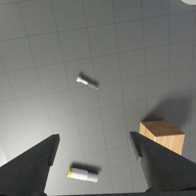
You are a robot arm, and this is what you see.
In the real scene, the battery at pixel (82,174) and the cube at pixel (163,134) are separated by 14.0cm, point to point.
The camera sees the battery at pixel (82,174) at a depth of 22.8cm.
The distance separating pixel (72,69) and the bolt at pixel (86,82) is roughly 2.6cm.
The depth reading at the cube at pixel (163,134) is 19.5cm.
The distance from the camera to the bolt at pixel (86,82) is 19.5cm.
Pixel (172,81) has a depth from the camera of 22.2cm.
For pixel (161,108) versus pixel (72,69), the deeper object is pixel (161,108).
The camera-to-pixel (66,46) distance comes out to 18.4cm.
